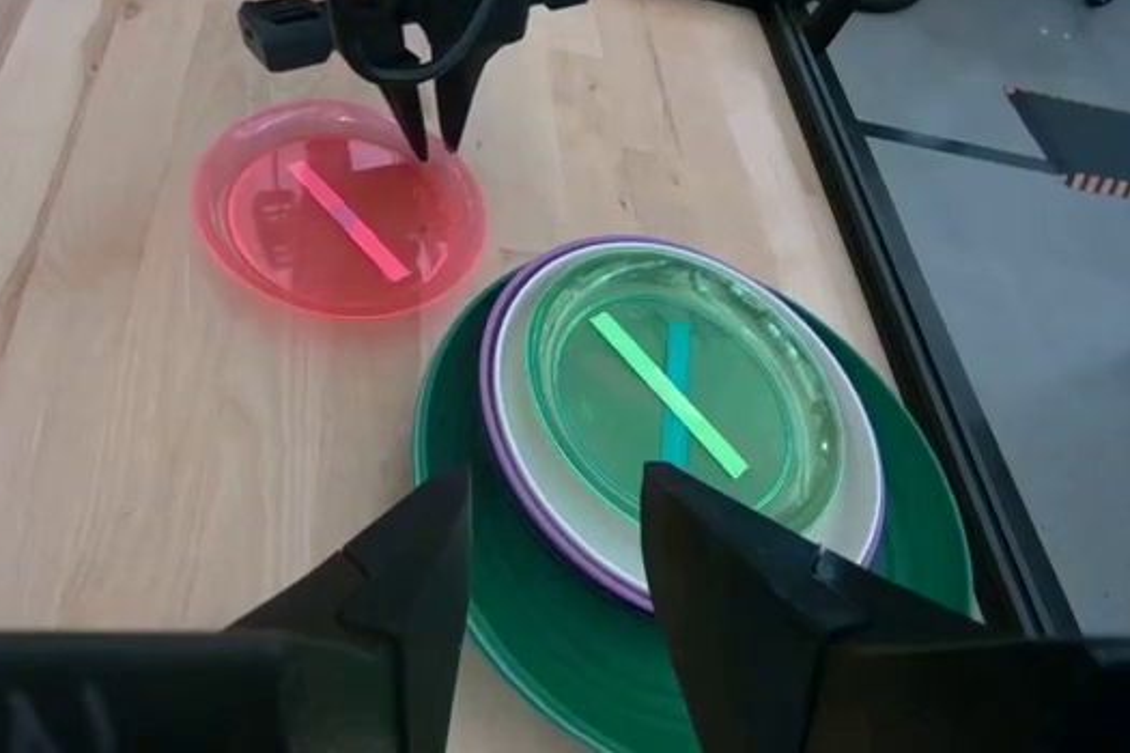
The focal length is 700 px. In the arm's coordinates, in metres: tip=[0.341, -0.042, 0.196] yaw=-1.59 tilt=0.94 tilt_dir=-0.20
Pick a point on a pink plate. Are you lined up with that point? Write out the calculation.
Pink plate: pixel (341, 205)
Going straight down, the gripper lands at: (397, 674)
Error right in the picture ≈ -0.048 m
Error up in the picture ≈ 0.238 m
Picture right, in the arm's axes = (cos(yaw), sin(yaw)) = (cos(-1.59), sin(-1.59)) = (-0.019, -1.000)
Picture up, in the arm's axes = (-sin(yaw), cos(yaw)) = (1.000, -0.019)
Move = error right × picture right + error up × picture up = -0.048 × (-0.019, -1.000) + 0.238 × (1.000, -0.019) = (0.239, 0.043) m
Goal = tip + move = (0.341, -0.042) + (0.239, 0.043) = (0.580, 0.001) m
Distance to move = √(0.239² + 0.043²) = 0.243 m
Lined up (within 0.02 m)? 0.243 ≥ 0.02, so no
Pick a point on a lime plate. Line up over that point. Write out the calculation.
Lime plate: pixel (676, 388)
Going straight down, the gripper lands at: (397, 674)
Error right in the picture ≈ 0.117 m
Error up in the picture ≈ 0.121 m
Picture right, in the arm's axes = (cos(yaw), sin(yaw)) = (cos(-1.59), sin(-1.59)) = (-0.019, -1.000)
Picture up, in the arm's axes = (-sin(yaw), cos(yaw)) = (1.000, -0.019)
Move = error right × picture right + error up × picture up = 0.117 × (-0.019, -1.000) + 0.121 × (1.000, -0.019) = (0.119, -0.119) m
Goal = tip + move = (0.341, -0.042) + (0.119, -0.119) = (0.460, -0.161) m
Distance to move = √(0.119² + (-0.119)²) = 0.168 m
Lined up before the move (within 0.02 m)? 0.168 ≥ 0.02, so no
